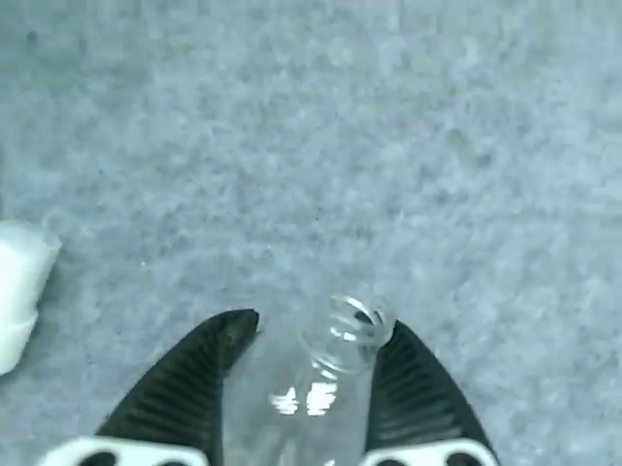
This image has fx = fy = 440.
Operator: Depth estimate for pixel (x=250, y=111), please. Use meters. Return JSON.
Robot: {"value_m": 0.126}
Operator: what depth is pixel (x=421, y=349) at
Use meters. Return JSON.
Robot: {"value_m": 0.103}
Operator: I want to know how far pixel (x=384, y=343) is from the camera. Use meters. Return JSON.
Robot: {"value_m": 0.109}
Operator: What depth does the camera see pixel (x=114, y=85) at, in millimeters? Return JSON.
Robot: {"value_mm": 124}
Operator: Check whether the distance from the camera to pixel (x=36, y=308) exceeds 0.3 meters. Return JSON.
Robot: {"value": false}
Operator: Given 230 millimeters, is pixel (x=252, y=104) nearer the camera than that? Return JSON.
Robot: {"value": true}
